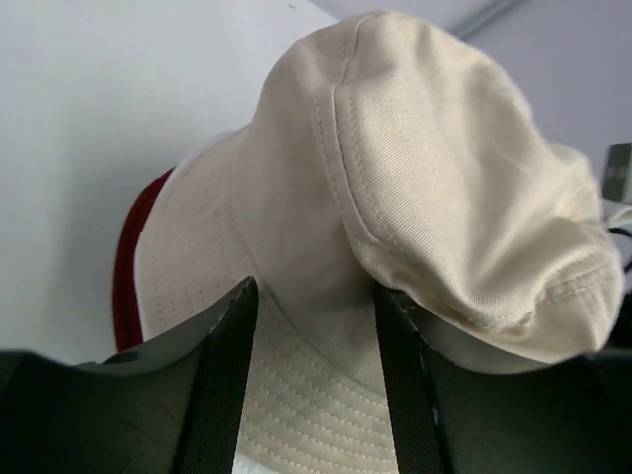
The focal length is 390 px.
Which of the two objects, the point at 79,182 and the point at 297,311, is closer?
the point at 297,311

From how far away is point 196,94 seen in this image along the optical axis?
0.390 meters

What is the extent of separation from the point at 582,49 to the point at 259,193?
0.804 metres

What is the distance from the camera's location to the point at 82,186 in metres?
0.281

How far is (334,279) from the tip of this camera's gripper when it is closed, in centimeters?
1.4

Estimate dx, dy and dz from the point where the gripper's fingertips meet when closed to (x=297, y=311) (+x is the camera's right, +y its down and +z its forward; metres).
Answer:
(-0.006, 0.010, -0.002)

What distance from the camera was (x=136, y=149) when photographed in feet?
1.058

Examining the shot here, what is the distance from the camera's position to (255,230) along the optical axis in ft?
0.512

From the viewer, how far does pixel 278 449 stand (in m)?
0.162

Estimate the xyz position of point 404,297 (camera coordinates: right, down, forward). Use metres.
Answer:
(0.026, 0.018, 0.120)

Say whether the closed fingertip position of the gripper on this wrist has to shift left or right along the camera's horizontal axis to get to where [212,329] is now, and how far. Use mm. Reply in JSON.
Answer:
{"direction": "left", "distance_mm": 24}

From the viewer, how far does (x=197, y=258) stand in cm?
17.1

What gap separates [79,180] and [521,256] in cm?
29.1

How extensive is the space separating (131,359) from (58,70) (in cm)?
31.8

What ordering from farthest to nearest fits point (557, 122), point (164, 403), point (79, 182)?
point (557, 122), point (79, 182), point (164, 403)

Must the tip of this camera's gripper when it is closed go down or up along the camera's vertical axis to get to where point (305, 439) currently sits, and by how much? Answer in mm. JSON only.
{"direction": "down", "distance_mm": 67}

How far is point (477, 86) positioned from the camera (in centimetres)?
16.3

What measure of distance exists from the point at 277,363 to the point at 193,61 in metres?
0.361

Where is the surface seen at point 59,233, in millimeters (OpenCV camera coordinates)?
(-177, -5, 260)

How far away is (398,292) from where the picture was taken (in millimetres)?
126

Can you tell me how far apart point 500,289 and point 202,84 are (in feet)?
1.228

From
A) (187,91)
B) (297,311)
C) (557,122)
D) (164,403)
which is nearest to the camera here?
(164,403)

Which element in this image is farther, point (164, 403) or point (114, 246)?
point (114, 246)

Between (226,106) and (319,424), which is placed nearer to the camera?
(319,424)

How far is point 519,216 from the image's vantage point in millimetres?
142

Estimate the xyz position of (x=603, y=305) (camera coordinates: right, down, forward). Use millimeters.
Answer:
(106, 24, 142)

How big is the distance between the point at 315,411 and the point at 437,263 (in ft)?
0.280
